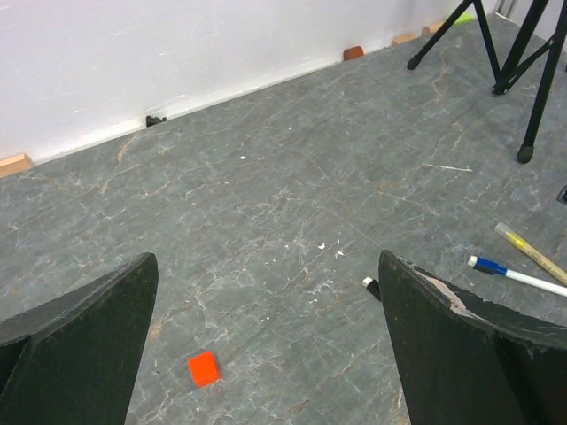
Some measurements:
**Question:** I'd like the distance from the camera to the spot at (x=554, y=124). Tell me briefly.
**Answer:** The depth is 60.9 centimeters.

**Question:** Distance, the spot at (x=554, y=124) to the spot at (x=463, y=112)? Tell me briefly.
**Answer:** About 13.4 centimeters, straight-line.

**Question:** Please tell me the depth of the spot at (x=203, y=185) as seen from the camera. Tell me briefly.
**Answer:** 57.7 centimeters from the camera.

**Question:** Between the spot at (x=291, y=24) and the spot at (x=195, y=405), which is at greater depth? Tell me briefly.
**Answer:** The farther one is the spot at (x=291, y=24).

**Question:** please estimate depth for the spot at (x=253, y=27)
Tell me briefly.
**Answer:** Depth: 65.4 centimeters.

